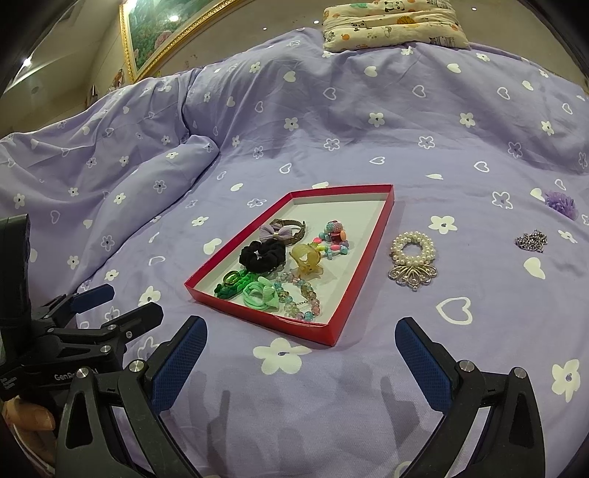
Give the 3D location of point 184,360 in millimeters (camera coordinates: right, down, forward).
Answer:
(-50, 47, 81)

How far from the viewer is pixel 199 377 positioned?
0.15m

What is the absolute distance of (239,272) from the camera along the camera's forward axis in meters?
0.29

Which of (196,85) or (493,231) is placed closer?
(493,231)

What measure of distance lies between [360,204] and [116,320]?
37.1 centimetres

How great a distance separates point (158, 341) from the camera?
0.18m

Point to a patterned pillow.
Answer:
[394,26]

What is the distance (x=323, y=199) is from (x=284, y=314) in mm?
270

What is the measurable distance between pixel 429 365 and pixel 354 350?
0.09 m

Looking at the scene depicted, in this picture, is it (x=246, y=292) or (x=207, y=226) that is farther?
(x=207, y=226)

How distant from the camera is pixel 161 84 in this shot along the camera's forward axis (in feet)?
2.20

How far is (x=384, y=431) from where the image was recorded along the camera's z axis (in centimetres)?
9.7

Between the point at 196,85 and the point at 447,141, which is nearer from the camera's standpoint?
the point at 447,141

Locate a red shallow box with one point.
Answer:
(353, 257)

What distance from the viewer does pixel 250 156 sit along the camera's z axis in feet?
2.18

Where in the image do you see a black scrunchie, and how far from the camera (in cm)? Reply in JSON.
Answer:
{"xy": [262, 255], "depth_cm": 28.2}

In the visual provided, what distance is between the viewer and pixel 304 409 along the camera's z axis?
0.12 m

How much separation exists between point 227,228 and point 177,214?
0.877 ft

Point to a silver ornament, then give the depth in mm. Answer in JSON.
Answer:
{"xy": [412, 257], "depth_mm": 225}

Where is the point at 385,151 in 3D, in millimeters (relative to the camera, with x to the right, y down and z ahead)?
(204, -241, 475)

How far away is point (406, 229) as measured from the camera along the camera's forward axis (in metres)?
0.28
